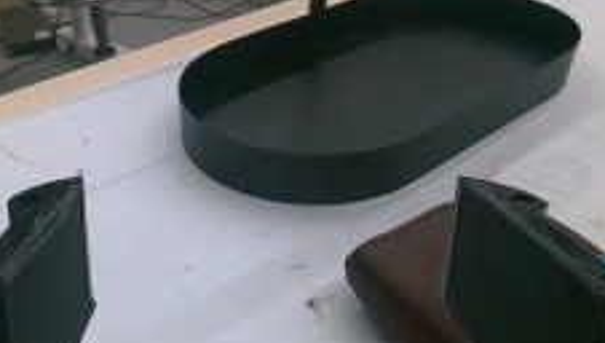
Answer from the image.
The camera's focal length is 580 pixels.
> What's the camera's distance to the tray at (x=378, y=92)? Measure in cm. Roughly is fine. Number only.
40
> Find which of the pouch at (x=437, y=333) and point (x=314, y=221) lies farther from the camera.
point (x=314, y=221)
> what is distance of point (x=370, y=178) to the camera
Measure in cm. Roughly is fine. Number only.
30
